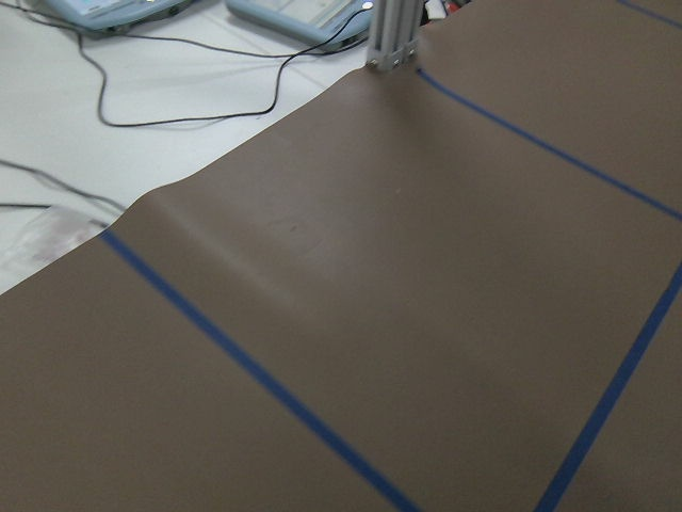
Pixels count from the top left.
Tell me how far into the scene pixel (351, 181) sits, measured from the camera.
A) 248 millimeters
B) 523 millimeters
B
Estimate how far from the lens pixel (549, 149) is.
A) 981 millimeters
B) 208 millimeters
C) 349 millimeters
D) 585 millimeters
D
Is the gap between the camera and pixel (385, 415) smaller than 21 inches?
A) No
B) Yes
B
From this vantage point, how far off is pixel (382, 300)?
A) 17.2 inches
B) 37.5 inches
A
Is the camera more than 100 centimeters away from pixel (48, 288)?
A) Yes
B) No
B
